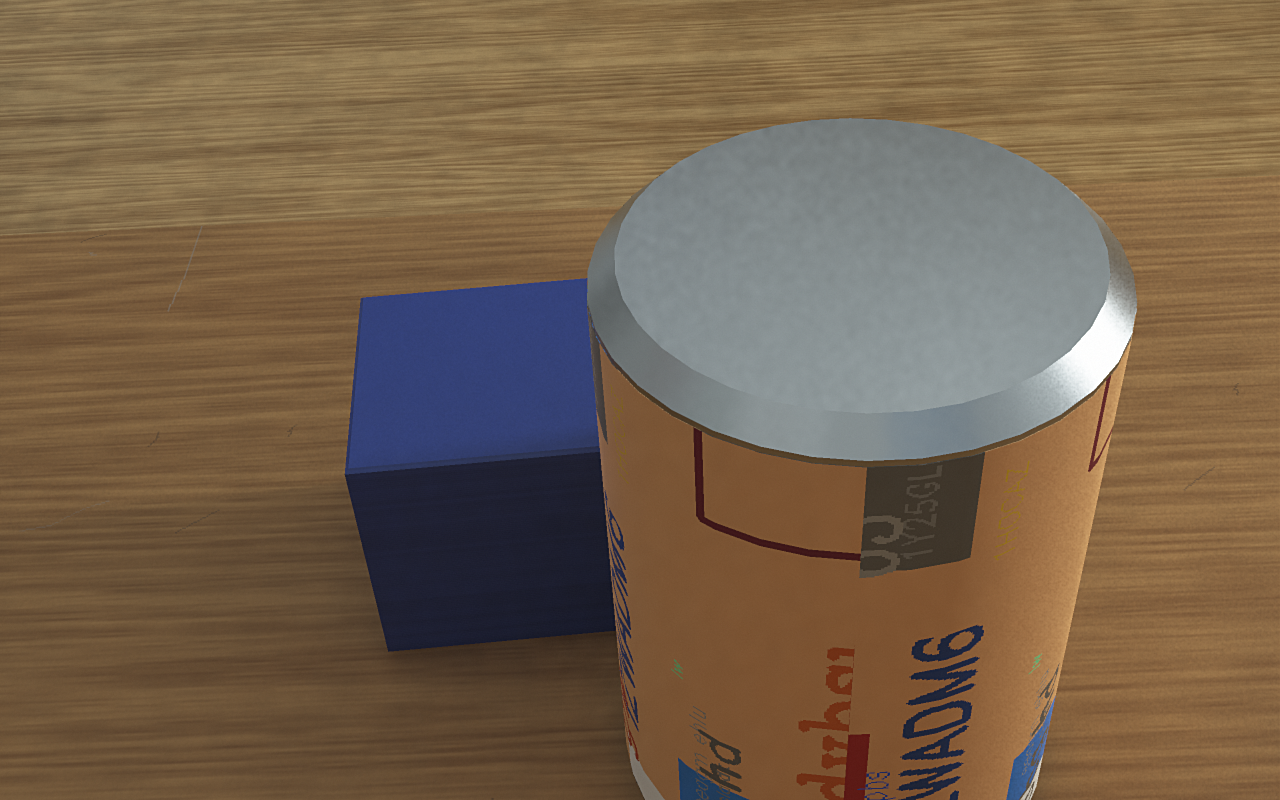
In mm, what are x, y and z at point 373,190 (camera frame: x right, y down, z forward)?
(-283, -223, 1643)

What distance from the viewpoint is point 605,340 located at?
202 millimetres

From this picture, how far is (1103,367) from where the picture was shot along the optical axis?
7.61 inches

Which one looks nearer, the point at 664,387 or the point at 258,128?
the point at 664,387

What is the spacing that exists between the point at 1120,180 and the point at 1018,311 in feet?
4.85

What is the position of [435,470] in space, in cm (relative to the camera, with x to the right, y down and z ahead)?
(-3.6, 1.2, 26.9)

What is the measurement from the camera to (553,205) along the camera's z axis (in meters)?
1.61

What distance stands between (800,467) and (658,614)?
0.05m

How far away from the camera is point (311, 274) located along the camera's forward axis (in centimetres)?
39.5

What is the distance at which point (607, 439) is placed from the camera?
216 millimetres

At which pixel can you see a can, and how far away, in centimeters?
(850, 459), 18.4 centimeters

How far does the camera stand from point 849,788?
9.00 inches

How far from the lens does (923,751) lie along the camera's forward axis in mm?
224

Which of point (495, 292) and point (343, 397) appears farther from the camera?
point (343, 397)

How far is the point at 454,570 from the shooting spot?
11.29 inches

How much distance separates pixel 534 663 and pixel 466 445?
0.168ft

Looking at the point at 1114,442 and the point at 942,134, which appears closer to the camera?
the point at 942,134

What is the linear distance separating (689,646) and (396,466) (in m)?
0.07
